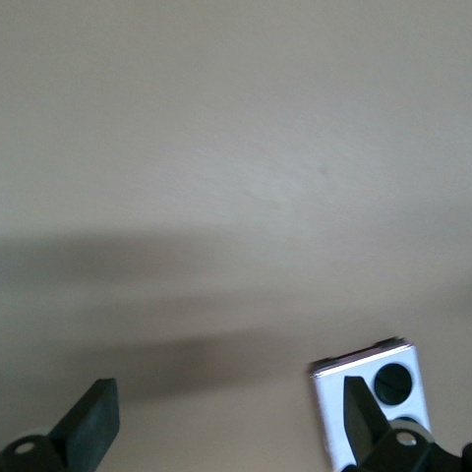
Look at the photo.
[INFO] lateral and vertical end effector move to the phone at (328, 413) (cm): right 6.0, down 6.6
